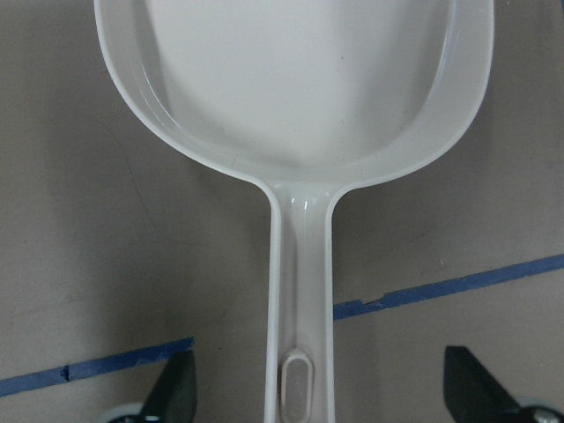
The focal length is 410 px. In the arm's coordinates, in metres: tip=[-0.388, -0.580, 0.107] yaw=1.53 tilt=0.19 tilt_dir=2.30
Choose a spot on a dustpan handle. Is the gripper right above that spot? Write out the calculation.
Dustpan handle: at (300, 291)
Where the gripper would land: (302, 336)
Offset right in the picture ≈ 0.000 m
Offset up in the picture ≈ 0.020 m
Picture right, in the arm's axes = (cos(yaw), sin(yaw)) = (cos(1.53), sin(1.53)) = (0.041, 0.999)
Picture up, in the arm's axes = (-sin(yaw), cos(yaw)) = (-0.999, 0.041)
Move = offset right * picture right + offset up * picture up = 0.000 * (0.041, 0.999) + 0.020 * (-0.999, 0.041) = (-0.020, 0.001) m
Target = tip + move = (-0.388, -0.580) + (-0.020, 0.001) = (-0.408, -0.579) m
Length of the move = sqrt((-0.020)^2 + 0.001^2) = 0.02002 m
Lined up (within 0.02 m)? 0.02002 >= 0.02, so no
